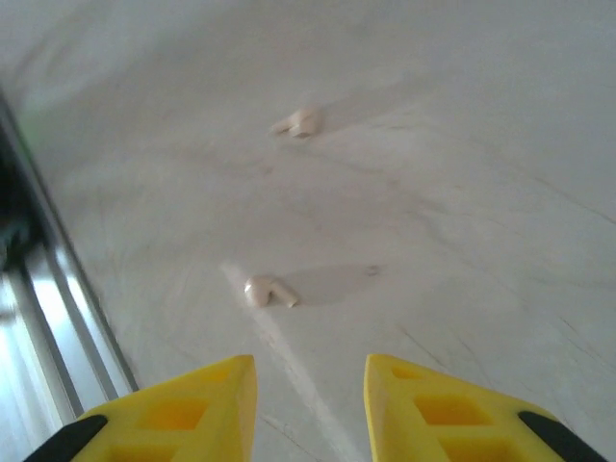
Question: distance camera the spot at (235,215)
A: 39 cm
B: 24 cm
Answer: B

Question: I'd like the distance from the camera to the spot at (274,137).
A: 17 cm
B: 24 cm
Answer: B

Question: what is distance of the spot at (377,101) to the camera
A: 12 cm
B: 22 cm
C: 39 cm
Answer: B

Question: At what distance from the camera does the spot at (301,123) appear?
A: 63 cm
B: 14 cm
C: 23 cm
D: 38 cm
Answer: C

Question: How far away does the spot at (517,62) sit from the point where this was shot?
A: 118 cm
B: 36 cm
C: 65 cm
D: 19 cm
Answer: D

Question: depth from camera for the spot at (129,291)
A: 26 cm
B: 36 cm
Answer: A

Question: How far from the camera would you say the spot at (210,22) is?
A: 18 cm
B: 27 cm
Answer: B

